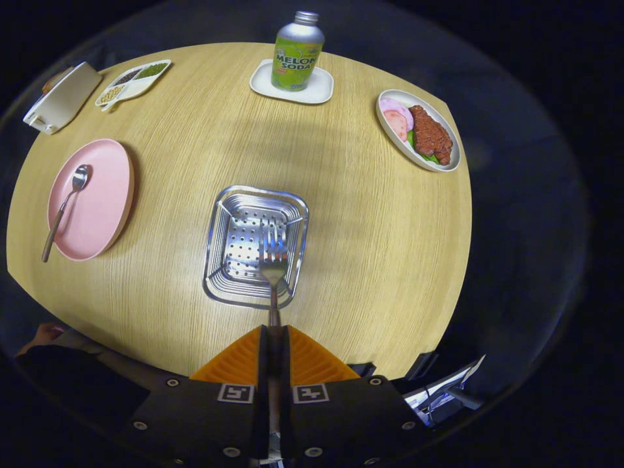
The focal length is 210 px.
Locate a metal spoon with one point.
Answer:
[64,208]

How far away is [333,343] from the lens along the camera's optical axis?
283 millimetres

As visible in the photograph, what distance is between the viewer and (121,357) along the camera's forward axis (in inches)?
7.61

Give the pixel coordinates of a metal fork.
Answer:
(272,253)

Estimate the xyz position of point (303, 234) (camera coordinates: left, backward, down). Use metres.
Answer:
(0.011, -0.267, 0.001)

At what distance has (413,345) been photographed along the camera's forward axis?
0.321 meters

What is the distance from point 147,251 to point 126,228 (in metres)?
0.055

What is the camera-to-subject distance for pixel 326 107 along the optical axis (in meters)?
0.285

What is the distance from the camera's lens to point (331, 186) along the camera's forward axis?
281 mm

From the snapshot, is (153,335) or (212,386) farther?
(153,335)

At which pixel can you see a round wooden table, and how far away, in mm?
(375,259), 295 mm

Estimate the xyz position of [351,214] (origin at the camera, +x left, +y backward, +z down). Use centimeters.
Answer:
(-5.5, -28.7, -3.0)

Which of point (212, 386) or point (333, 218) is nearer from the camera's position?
point (212, 386)

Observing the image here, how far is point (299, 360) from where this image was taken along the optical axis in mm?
92

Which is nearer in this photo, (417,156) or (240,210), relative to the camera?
(240,210)

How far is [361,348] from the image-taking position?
0.969 ft

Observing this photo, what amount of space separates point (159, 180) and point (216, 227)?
117mm

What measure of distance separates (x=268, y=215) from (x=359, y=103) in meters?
0.278

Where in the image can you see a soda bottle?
(297, 51)

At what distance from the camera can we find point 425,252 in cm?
31.6

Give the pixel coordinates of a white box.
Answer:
(63, 97)

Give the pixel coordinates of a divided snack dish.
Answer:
(132,80)

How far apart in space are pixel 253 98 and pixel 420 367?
2.097 feet
